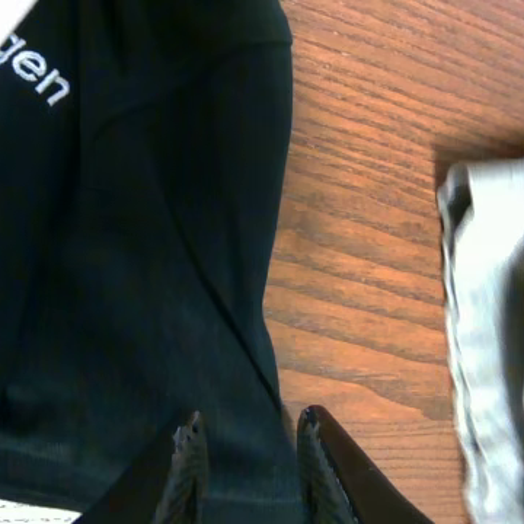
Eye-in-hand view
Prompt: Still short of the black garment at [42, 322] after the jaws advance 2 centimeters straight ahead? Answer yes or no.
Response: yes

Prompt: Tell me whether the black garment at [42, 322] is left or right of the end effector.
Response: From what I can see, left.

